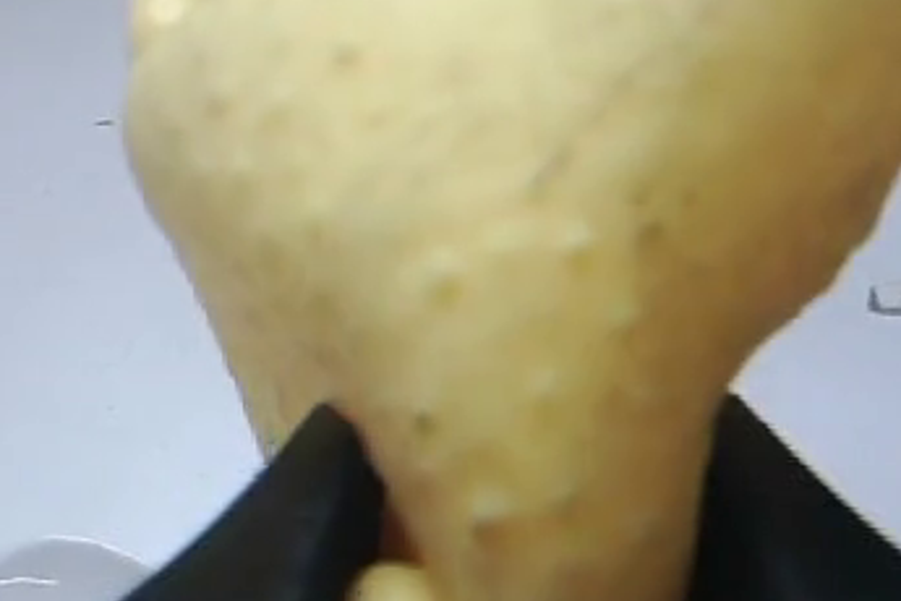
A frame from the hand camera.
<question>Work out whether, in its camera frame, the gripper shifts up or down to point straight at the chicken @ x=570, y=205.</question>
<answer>up</answer>
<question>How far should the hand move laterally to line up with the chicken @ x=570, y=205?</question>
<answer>right: 0.1 in</answer>
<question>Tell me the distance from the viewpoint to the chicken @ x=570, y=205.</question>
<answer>~3.7 in</answer>
